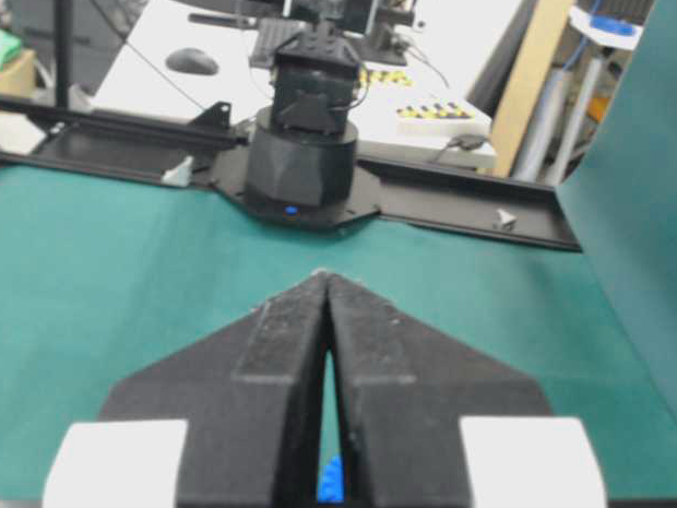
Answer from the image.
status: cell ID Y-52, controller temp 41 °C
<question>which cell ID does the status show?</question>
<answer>The cell ID is Y-52.</answer>
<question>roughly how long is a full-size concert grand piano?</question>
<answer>About 2.7 m</answer>
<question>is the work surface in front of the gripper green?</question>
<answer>Yes, it's green.</answer>
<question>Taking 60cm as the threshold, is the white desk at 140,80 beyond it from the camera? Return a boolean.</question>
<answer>True</answer>
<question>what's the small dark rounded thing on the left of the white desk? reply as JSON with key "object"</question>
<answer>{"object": "computer mouse"}</answer>
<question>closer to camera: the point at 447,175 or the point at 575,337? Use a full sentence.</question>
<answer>Of the point at 447,175 and the point at 575,337, nearest the camera position is the point at 575,337.</answer>
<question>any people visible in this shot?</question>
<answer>No, there's nobody in view.</answer>
